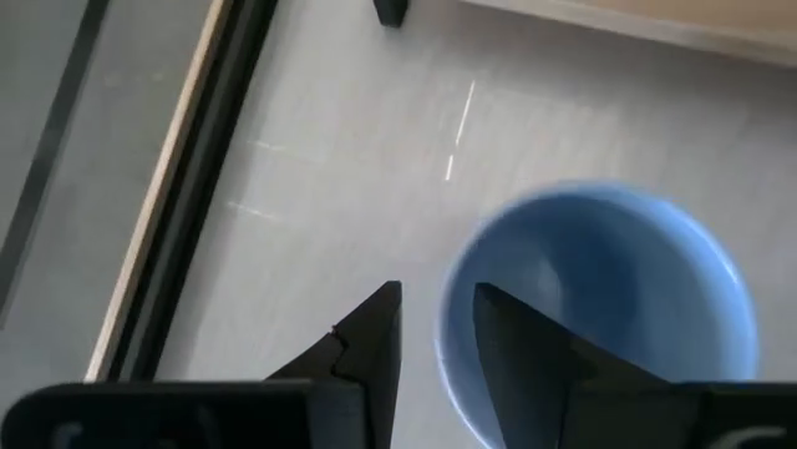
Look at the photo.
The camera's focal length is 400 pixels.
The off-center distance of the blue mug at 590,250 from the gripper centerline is 6.3 centimetres to the right.
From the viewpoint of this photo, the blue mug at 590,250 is 15.6 centimetres away.
